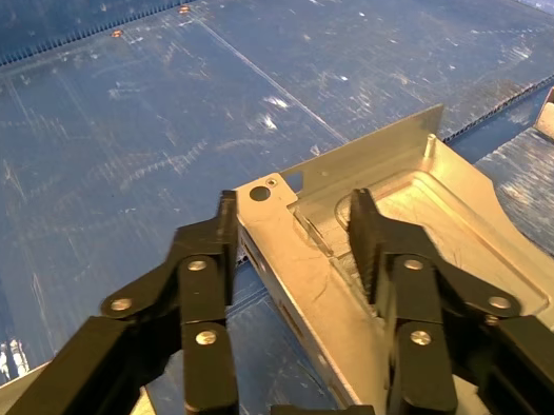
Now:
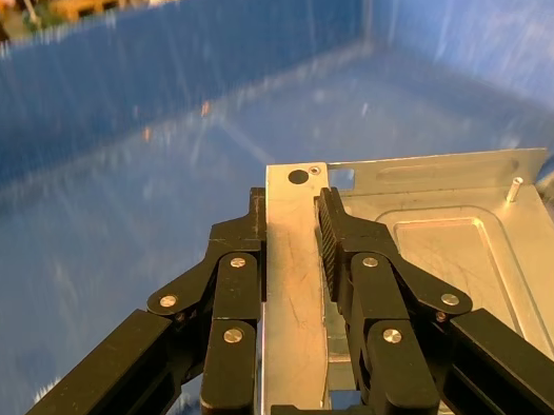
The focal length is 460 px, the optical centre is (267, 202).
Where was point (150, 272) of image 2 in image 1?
[111, 174]
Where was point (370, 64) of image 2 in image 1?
out of view
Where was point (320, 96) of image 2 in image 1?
[313, 2]
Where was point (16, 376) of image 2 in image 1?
out of view
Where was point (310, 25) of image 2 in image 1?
out of view
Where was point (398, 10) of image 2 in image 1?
out of view
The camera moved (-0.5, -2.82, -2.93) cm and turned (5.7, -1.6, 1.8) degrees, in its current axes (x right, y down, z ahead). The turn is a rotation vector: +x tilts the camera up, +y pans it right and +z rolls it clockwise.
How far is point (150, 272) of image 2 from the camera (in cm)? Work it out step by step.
In image 1: (111, 174)
Lens distortion: small
With the camera's turn undone = (111, 174) rotated by (-5.7, 1.6, -1.8) degrees = (125, 225)
Shift in y = 225 - 272 = -47 px
Pixels from centre = 225 - 202 = 23 px
Depth = (focal length * move down - pixels from centre * move ahead) / shift = (460 * (-2.82) - 23 * (-2.93)) / (-47) = (-1297.2 - (-67.39)) / (-47) = -1229.81 / (-47) = 26.2 cm
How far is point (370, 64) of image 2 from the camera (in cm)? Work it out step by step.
In image 1: out of view, so can't triangulate
Depth ≈ 42.1 cm
